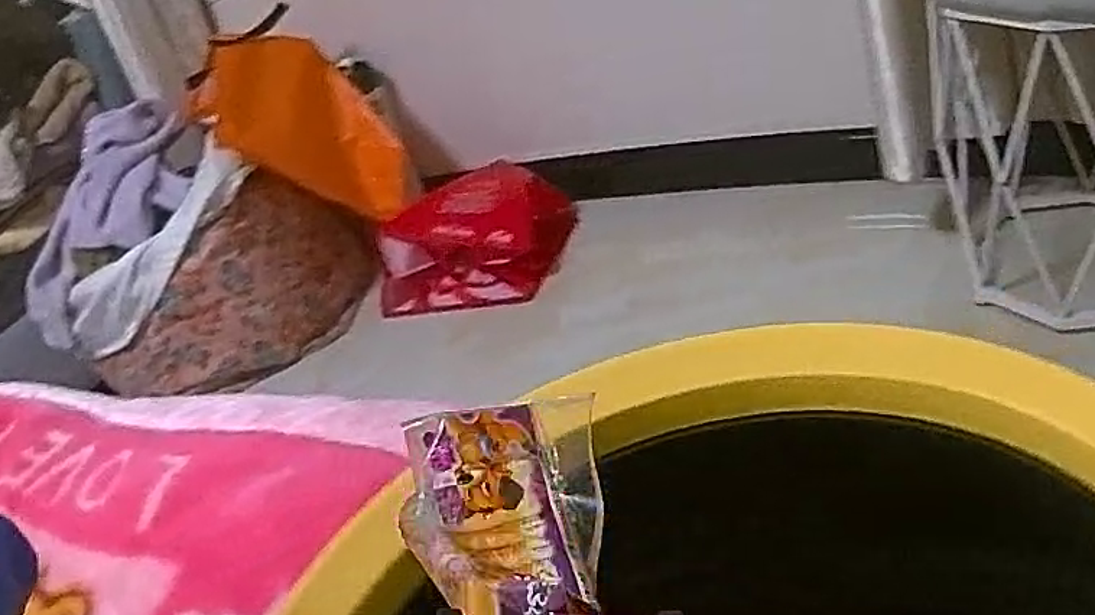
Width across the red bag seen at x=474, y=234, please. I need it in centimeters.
35.1 centimeters

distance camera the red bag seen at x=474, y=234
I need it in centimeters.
149.0 centimeters

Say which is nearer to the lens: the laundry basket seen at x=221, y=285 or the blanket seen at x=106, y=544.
The blanket

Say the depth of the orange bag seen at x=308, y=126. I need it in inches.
57.5 inches

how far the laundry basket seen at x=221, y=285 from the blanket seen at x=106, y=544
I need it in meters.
1.126 meters

